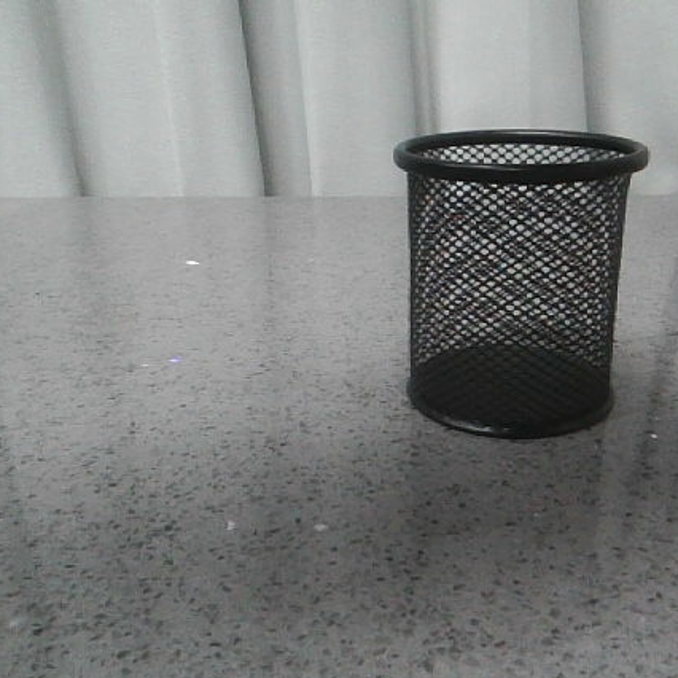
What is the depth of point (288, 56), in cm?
66.7
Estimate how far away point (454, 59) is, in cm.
64.2
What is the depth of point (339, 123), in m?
0.646
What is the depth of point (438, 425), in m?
0.290
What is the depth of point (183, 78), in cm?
63.0
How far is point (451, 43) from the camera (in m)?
0.641
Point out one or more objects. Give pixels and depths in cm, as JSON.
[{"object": "grey-white curtain", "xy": [38, 97], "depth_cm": 64.0}, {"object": "black mesh pen bucket", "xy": [518, 245], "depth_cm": 25.3}]
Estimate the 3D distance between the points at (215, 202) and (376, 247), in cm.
14.3
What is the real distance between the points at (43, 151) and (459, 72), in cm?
35.2
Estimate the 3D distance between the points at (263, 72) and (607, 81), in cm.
30.1
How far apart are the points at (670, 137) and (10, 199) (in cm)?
57.4
